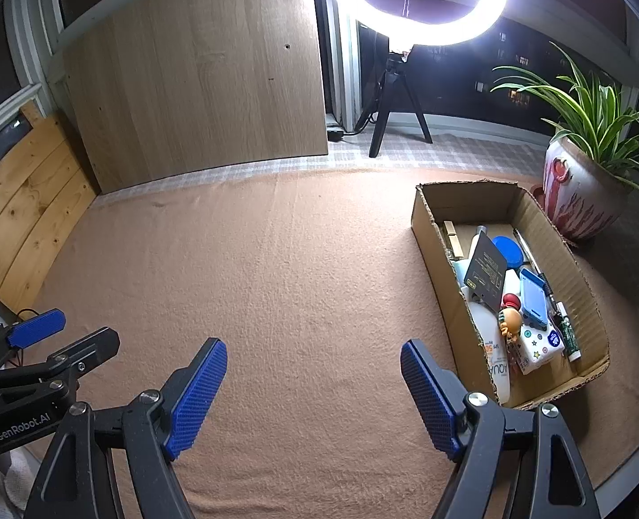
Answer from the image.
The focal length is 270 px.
closest between the spot at [509, 123] and the spot at [209, 218]: the spot at [209, 218]
closest between the spot at [430, 283] and the spot at [324, 39]: the spot at [430, 283]
closest between the spot at [436, 203] and the spot at [359, 199]: the spot at [436, 203]
distance camera to the spot at [341, 395]: 22 cm
Euclidean the spot at [430, 283]–the spot at [509, 123]: 57 cm
